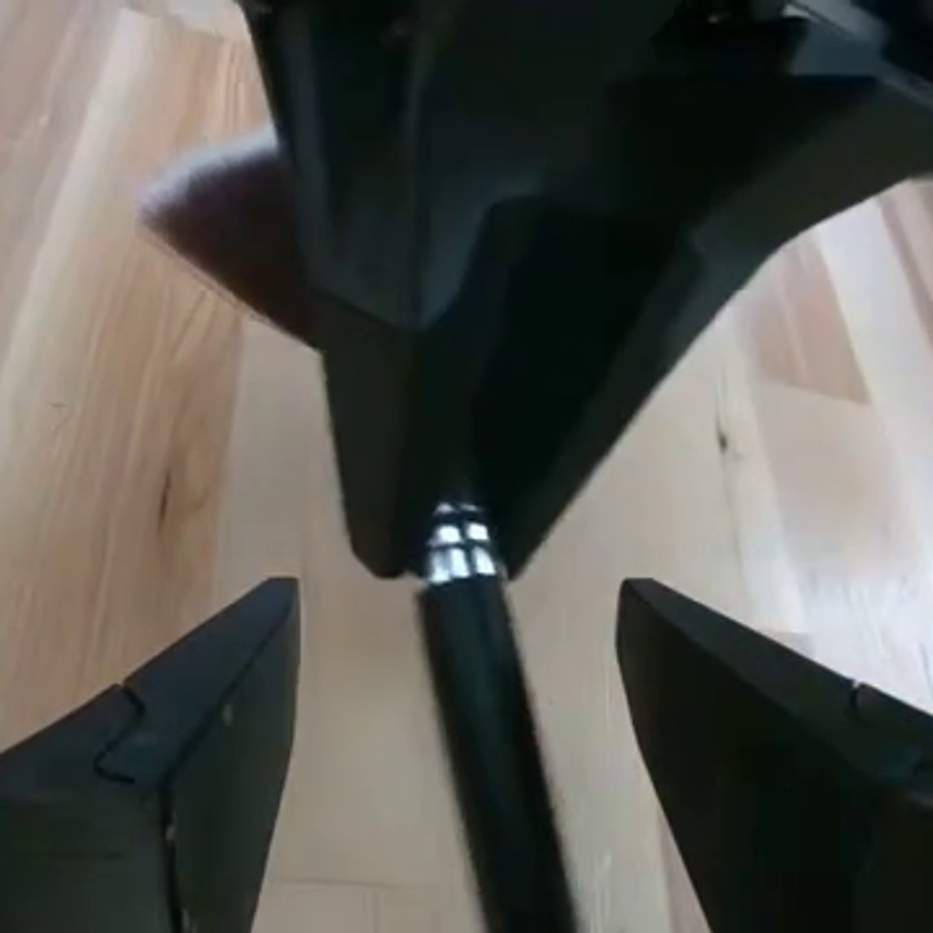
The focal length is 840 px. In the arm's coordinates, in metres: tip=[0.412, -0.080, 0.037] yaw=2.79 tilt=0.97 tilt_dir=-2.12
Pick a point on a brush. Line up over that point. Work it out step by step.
Brush: pixel (467, 680)
Where the gripper would land: (466, 621)
Offset right in the image ≈ -0.003 m
Offset up in the image ≈ -0.011 m
Image right, in the arm's axes = (cos(yaw), sin(yaw)) = (cos(2.79), sin(2.79)) = (-0.939, 0.344)
Image up, in the arm's axes = (-sin(yaw), cos(yaw)) = (-0.344, -0.939)
Move = offset right · image right + offset up · image up = -0.003 · (-0.939, 0.344) + (-0.011) · (-0.344, -0.939) = (0.007, 0.009) m
New position = tip + move = (0.412, -0.080) + (0.007, 0.009) = (0.419, -0.071) m
Length of the move = √(0.007² + 0.009²) = 0.011 m
Already lined up (within 0.02 m)? 0.011 < 0.02, so yes
